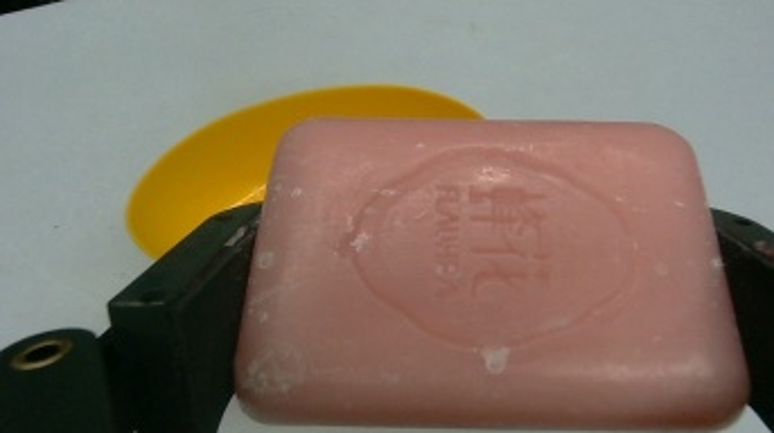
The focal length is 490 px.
End to end, the pink soap bar spans about 2.9in.
Of the yellow dish and the pink soap bar, the one sitting further away is the yellow dish.
The pink soap bar is approximately 1.9in in width.
The vector from the yellow dish at pixel [206, 179] to the pink soap bar at pixel [488, 285] has a length of 5.7in.
